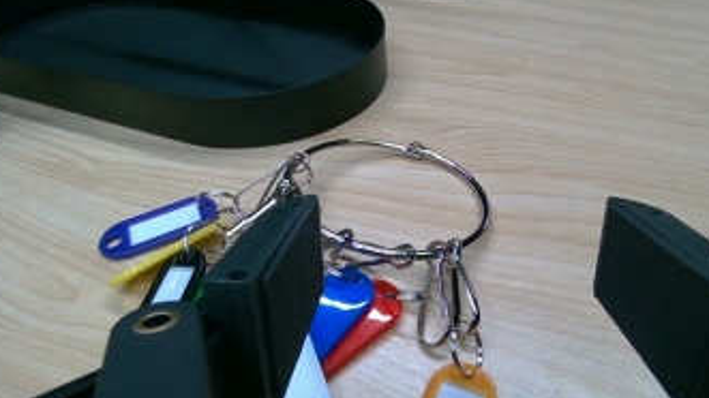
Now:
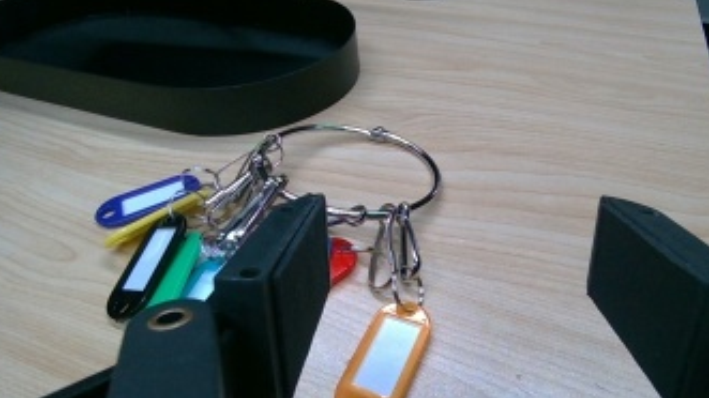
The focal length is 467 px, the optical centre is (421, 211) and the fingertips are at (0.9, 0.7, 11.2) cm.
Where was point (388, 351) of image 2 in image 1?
out of view
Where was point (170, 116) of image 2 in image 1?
[181, 124]
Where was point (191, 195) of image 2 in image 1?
[210, 226]
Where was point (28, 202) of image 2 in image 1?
[23, 225]
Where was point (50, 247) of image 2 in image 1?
[47, 282]
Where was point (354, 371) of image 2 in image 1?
out of view
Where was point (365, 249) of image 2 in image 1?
[413, 295]
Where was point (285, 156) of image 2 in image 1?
[313, 176]
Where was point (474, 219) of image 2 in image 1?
[531, 256]
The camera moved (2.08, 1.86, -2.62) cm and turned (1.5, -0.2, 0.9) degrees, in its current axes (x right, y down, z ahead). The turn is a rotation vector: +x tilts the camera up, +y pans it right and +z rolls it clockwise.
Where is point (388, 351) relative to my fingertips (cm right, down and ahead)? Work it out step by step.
Same point in image 1: out of view, so can't triangulate
Depth: about 15.9 cm
Right of the camera = (x - centre x) * depth / focal length = (388 - 421) * 15.9 / 467 = -1.1 cm
Down from the camera = (y - centre y) * depth / focal length = (351 - 211) * 15.9 / 467 = 4.8 cm
From the fingertips = (right, down, depth) - fingertips = (-1.1, 4.8, 15.9) - (0.9, 0.7, 11.2) = (-2.0, 4.1, 4.7) cm
Between the fingers? no
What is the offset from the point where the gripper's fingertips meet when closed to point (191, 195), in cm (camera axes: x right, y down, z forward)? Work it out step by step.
Same point in image 1: (210, 226)
Lens distortion: small
With the camera's turn undone = (210, 226) rotated by (-1.5, 0.2, -0.9) degrees = (212, 242)
Disparity in y = 242 - 195 = 47 px
Pixels from centre = 242 - 211 = 31 px
Depth = (focal length * move down - pixels from centre * move ahead) / disparity = (467 * 1.86 - 31 * (-2.62)) / 47 = (868.62 - (-81.22)) / 47 = 949.84 / 47 = 20.2 cm
Right of the camera = (x - centre x) * depth / focal length = (191 - 421) * 20.2 / 467 = -9.9 cm
Down from the camera = (y - centre y) * depth / focal length = (195 - 211) * 20.2 / 467 = -0.7 cm
From the fingertips = (right, down, depth) - fingertips = (-9.9, -0.7, 20.2) - (0.9, 0.7, 11.2) = (-10.8, -1.4, 9.0) cm
Between the fingers? no
